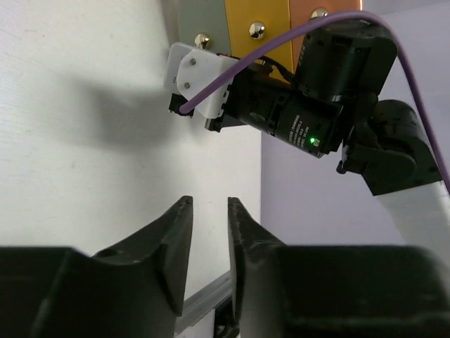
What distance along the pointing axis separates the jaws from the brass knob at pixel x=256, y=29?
approx. 263 mm
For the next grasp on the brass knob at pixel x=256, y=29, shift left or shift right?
right
